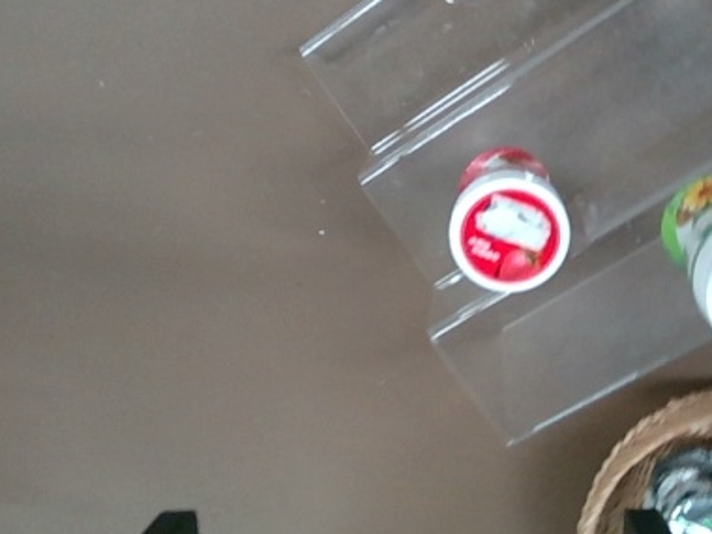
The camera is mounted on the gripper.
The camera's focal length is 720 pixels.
**How about the red label at x=512, y=229, does it exceed 0.1 metres across? (yes/no)**
No

**From this vantage point, how far off is the red label at x=512, y=229 in metres?**
0.33

